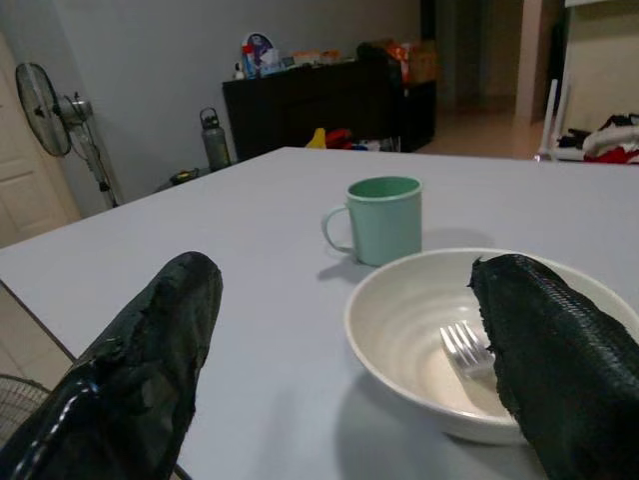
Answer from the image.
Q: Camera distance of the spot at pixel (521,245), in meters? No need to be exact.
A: About 0.38 m
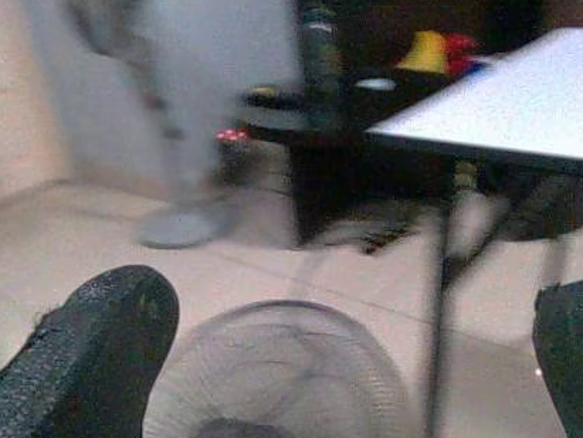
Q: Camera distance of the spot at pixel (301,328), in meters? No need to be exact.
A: About 0.71 m
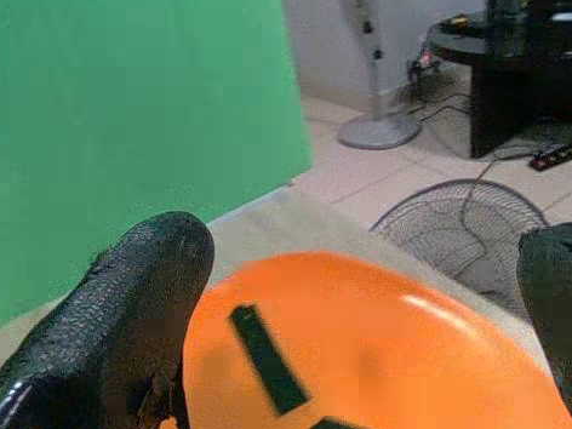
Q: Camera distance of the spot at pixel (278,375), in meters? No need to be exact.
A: About 0.25 m
